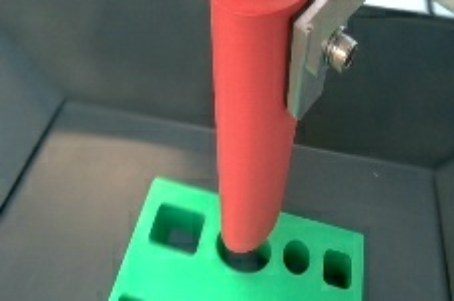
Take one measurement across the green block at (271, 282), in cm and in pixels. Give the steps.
Physical size ≈ 23.5 cm
Edges: (115, 282), (362, 282)
Apparent size = 362 - 115 = 247 px
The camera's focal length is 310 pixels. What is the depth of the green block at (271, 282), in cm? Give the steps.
Distance = focal length · physical size / apparent size = 310 · 23.5 / 247 = 29.5 cm
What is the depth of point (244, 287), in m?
0.29
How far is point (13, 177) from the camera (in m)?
0.41
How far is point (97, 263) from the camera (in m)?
0.36
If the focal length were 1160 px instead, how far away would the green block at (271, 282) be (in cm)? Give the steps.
Distance = focal length · physical size / apparent size = 1160 · 23.5 / 247 = 110.4 cm
